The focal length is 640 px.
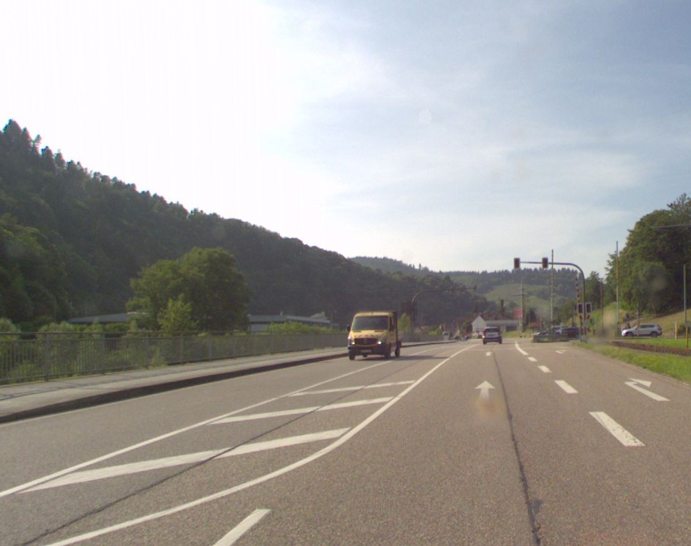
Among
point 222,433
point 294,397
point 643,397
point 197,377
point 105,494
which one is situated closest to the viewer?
point 105,494

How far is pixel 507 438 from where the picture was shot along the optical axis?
7922 mm

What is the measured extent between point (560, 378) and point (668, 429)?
8.38m

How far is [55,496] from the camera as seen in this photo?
6.30m

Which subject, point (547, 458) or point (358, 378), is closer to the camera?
point (547, 458)

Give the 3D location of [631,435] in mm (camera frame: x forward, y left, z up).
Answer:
(7621, -3723, -2070)

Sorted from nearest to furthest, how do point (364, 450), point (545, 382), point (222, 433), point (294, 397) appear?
point (364, 450) → point (222, 433) → point (294, 397) → point (545, 382)

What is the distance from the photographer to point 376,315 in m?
32.3

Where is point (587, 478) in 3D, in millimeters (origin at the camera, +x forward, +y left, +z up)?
(5673, -2331, -1936)

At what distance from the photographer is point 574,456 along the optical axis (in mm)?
6612

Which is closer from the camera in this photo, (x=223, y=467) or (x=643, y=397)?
(x=223, y=467)

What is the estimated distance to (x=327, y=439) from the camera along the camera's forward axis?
847cm

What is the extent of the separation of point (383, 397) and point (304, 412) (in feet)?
7.72

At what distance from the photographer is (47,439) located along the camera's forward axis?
31.3ft

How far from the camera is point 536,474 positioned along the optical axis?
5883 mm

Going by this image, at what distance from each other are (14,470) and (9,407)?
5.48m

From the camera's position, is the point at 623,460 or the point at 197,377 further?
the point at 197,377

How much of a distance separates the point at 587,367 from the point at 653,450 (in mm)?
13465

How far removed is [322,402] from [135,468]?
5775 mm

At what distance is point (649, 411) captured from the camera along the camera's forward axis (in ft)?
31.2

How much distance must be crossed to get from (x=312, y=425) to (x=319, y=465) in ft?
9.03

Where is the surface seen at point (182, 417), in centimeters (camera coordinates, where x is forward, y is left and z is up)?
(1120, 256, -239)

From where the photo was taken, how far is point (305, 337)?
39.3 meters
